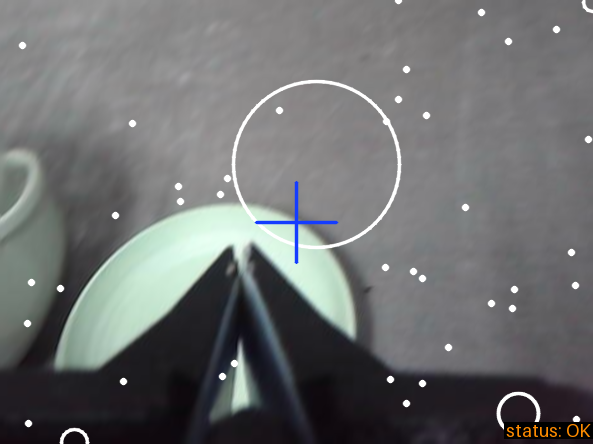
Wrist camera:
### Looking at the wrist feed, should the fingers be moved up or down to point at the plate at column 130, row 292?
Down

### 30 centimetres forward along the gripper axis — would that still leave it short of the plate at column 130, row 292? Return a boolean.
False

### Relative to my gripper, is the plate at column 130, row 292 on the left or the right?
Left

